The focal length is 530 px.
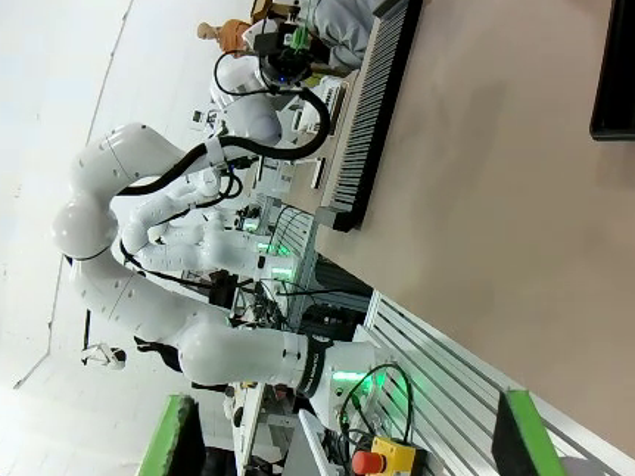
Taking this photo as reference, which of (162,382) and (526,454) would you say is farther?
(162,382)

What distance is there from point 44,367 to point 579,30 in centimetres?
545.5

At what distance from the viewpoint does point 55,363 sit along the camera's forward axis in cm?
493.5

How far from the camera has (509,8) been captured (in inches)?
21.75

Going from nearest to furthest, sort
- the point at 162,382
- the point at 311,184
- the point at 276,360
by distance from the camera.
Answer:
the point at 276,360
the point at 311,184
the point at 162,382

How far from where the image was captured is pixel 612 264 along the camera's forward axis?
0.320 meters

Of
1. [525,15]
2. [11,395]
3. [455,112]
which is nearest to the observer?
[525,15]

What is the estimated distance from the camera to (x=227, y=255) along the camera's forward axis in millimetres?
2081

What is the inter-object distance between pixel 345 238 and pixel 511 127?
522 millimetres

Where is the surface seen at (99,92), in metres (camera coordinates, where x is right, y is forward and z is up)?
(-2.087, 4.666, 1.404)

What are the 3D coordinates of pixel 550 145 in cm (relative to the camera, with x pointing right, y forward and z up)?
(20.1, 42.6, 8.2)

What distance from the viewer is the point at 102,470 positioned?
3.477 m

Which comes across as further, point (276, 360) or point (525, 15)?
point (276, 360)

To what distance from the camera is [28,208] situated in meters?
4.712

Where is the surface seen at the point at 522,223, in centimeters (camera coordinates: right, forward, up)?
(18.0, 44.4, 1.4)

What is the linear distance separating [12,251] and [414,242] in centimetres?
518.5

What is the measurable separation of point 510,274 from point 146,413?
4817mm

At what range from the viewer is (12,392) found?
4.045 meters

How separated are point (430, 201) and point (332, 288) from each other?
1.537 meters

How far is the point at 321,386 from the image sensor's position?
1.021m

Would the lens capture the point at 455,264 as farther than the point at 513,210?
Yes

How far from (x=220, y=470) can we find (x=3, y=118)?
12.731ft

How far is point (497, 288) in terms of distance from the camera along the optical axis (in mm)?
460
